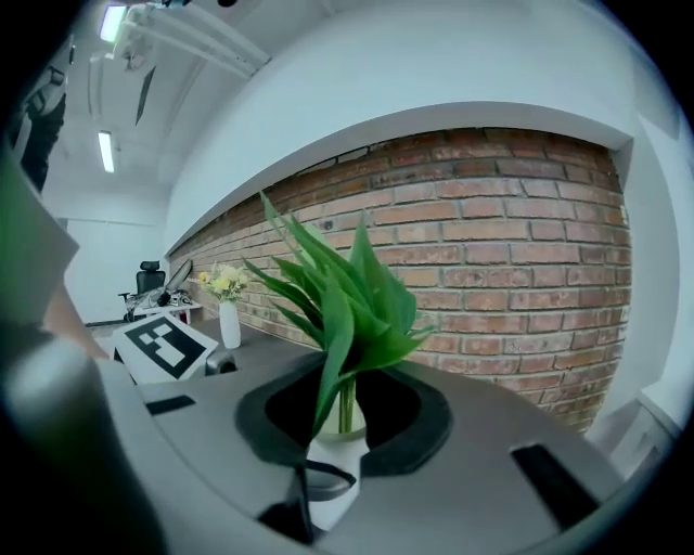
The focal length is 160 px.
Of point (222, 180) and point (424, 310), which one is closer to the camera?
point (424, 310)

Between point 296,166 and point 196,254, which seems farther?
point 196,254

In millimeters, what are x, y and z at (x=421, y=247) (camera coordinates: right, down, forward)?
(201, -71, 410)

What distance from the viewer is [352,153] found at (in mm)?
494

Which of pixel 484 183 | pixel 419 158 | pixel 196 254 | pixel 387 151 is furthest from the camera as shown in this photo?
pixel 196 254

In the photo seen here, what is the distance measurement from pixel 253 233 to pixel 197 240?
1158mm

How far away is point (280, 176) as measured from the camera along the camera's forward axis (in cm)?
57.5

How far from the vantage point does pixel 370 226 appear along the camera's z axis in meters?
0.478

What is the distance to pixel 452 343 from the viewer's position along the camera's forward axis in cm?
37.1

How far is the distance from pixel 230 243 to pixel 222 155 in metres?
0.586

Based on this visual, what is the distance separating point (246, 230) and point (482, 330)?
1.080m

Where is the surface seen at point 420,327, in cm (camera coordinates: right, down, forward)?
(20.3, 14.7, 41.3)

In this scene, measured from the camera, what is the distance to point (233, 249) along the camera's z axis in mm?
880

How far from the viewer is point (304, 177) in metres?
0.600

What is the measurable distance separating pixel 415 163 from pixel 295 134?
1.321 ft

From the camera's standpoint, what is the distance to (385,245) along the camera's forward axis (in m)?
0.460

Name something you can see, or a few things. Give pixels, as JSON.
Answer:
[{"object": "green stems", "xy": [345, 403]}]

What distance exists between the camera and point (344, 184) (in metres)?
0.516
